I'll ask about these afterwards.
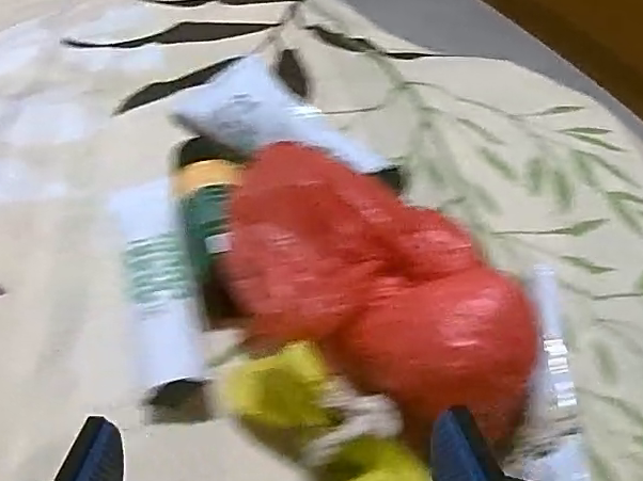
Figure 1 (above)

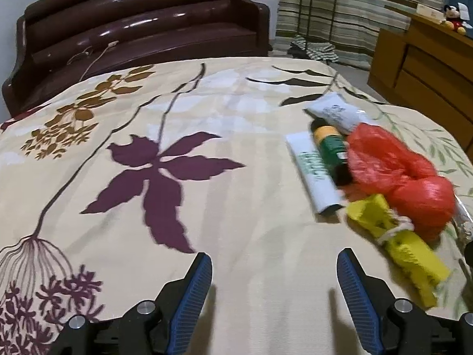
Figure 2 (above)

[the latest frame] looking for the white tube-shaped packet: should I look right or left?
right

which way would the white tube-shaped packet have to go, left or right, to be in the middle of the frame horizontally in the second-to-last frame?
right

